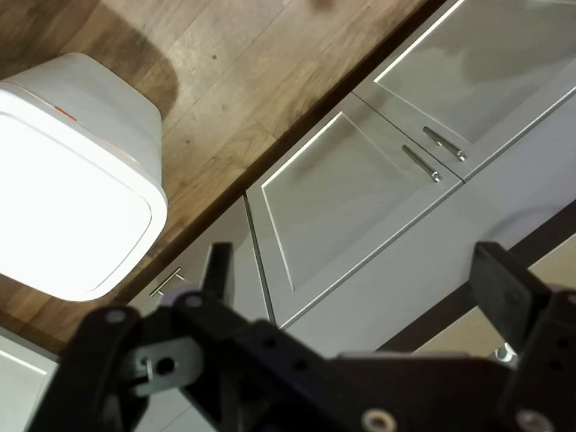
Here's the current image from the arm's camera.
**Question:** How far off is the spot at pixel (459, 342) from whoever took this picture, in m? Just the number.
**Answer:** 0.609

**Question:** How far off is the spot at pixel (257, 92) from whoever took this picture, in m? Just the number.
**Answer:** 1.295

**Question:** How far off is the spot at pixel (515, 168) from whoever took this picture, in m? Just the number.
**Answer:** 0.681

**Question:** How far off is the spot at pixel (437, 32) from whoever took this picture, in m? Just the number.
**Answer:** 1.150

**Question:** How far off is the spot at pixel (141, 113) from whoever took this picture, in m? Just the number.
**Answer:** 1.081

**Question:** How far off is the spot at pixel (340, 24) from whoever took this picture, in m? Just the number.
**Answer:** 1.245

